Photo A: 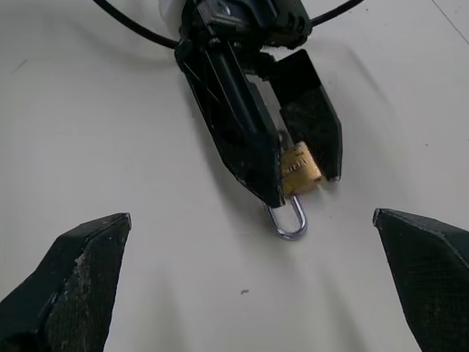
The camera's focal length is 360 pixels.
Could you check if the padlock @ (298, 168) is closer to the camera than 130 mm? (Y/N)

N.

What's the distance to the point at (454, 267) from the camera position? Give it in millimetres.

70 mm.

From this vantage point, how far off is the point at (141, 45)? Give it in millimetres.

234 mm.

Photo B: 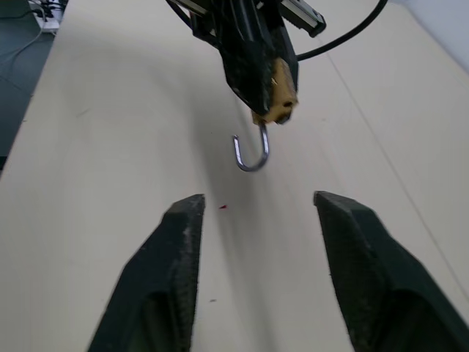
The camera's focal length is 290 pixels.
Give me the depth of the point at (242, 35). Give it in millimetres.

127 mm.

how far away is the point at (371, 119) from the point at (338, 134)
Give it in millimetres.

74 mm.

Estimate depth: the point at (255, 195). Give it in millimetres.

255 mm.

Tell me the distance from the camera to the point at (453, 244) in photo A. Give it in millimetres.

73 mm.

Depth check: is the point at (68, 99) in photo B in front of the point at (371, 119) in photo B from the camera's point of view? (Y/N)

Y.

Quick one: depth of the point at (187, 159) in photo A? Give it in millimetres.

199 mm.

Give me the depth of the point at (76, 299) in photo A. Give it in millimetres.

65 mm.

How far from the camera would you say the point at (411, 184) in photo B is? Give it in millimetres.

331 mm.

